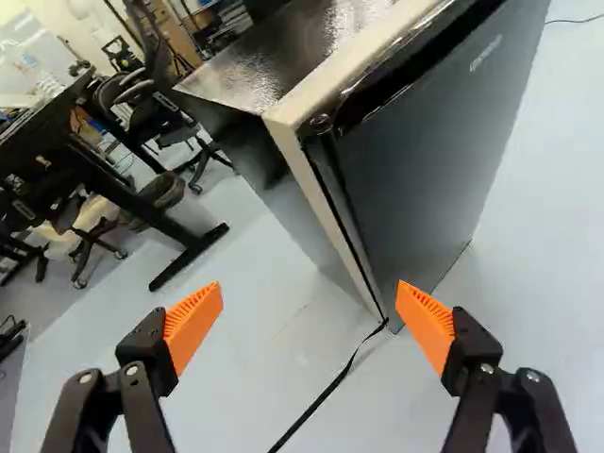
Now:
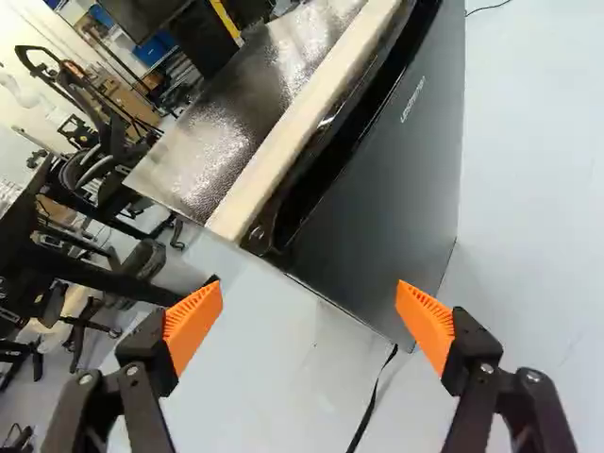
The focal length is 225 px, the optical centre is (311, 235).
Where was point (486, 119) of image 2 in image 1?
[535, 133]
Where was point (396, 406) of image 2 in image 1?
[369, 377]
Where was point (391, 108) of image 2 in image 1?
[466, 49]
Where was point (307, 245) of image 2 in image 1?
[357, 149]
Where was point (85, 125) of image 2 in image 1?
[129, 49]
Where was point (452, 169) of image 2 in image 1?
[493, 159]
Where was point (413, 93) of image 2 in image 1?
[487, 48]
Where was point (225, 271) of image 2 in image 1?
[235, 222]
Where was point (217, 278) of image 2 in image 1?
[227, 227]
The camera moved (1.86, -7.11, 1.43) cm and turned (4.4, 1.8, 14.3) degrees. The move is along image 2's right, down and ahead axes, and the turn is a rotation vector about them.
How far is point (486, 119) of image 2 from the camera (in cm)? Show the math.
Same point in image 1: (535, 133)
Lens distortion: too large to triangulate
Depth ≈ 105.6 cm
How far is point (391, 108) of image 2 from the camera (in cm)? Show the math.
Same point in image 1: (466, 49)
Lens distortion: too large to triangulate
Depth ≈ 21.3 cm
